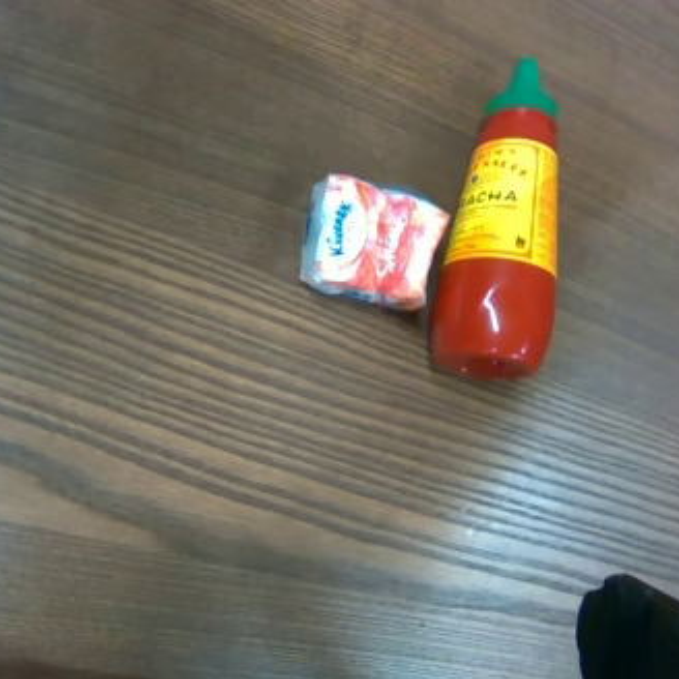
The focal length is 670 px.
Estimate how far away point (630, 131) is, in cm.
42.6
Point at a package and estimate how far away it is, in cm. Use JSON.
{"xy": [377, 226], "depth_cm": 33.5}
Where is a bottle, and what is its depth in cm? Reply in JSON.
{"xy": [491, 321], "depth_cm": 33.5}
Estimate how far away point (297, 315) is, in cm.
35.4
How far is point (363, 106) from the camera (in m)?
0.367
